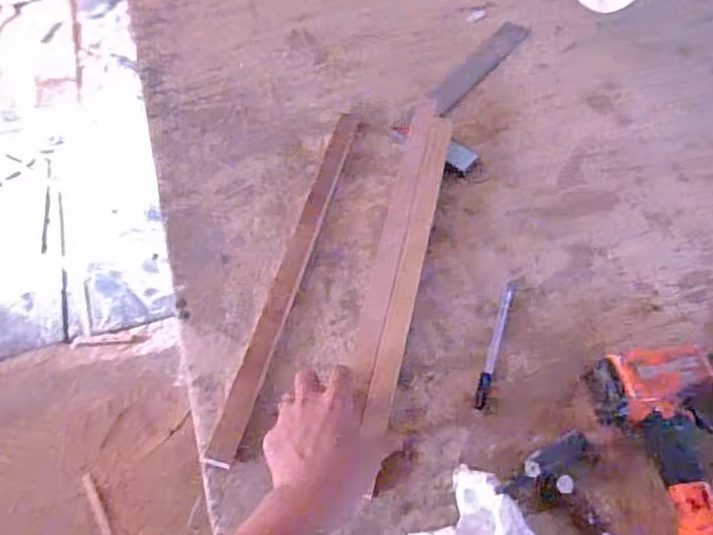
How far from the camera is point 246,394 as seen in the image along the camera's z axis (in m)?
0.614

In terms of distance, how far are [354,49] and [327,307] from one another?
0.534 m

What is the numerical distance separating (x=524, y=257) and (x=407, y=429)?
260mm

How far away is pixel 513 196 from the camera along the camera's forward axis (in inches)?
30.18

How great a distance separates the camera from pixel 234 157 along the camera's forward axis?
2.609ft

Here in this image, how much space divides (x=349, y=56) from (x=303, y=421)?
2.281ft

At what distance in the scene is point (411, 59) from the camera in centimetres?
101.6

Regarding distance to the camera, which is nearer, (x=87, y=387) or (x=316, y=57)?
(x=316, y=57)

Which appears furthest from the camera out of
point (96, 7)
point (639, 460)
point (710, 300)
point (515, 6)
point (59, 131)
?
point (96, 7)

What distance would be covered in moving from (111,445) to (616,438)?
1235 mm

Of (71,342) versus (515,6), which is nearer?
(515,6)

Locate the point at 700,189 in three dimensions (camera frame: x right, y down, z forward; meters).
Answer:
(0.443, -0.101, 0.778)

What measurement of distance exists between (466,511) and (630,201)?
0.458m

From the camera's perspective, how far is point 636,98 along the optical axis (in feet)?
2.875

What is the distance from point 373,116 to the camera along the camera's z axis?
80.7cm

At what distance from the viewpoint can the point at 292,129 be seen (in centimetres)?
81.1

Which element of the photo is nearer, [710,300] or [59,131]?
[710,300]

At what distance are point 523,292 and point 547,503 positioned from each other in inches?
9.29

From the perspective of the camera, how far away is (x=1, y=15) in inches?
86.17

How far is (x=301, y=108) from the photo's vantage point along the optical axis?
825 mm

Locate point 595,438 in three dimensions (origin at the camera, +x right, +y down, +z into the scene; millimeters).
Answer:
(222, 159, 560)

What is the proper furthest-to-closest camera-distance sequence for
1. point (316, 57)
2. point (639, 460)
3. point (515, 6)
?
point (515, 6), point (316, 57), point (639, 460)

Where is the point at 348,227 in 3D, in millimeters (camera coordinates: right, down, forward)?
(-9, -47, 722)
